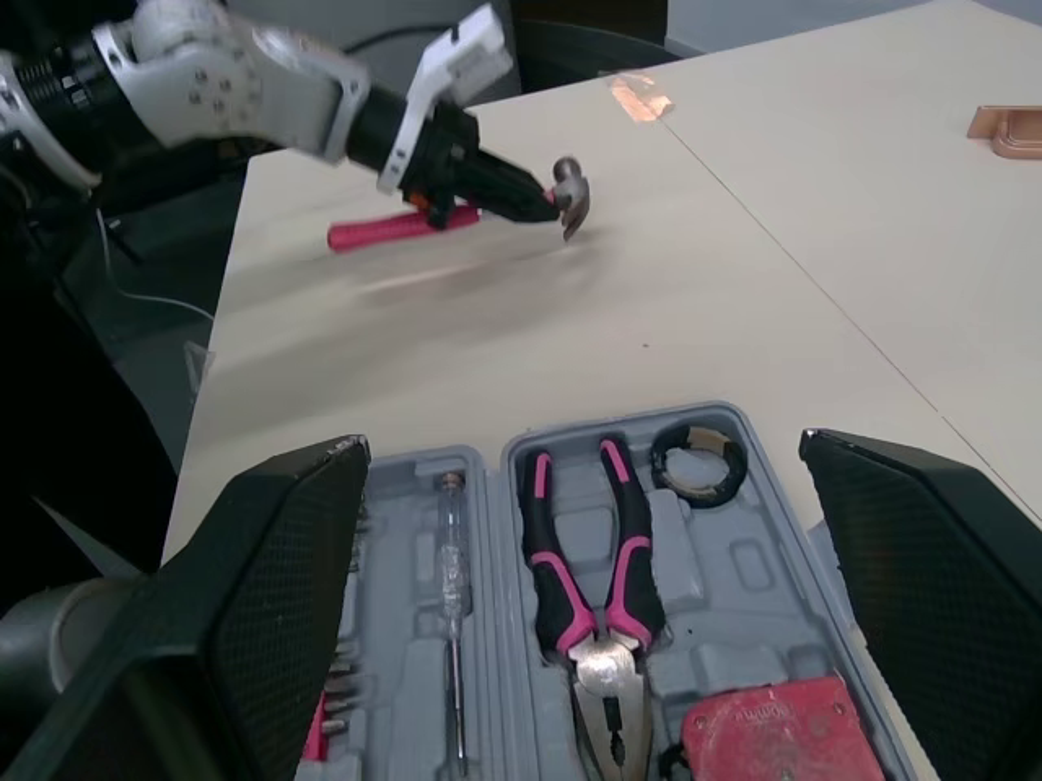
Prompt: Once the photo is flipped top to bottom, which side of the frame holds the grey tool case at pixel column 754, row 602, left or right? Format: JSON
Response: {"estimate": "right"}

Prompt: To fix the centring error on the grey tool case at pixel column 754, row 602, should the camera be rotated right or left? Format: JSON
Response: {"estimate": "right"}

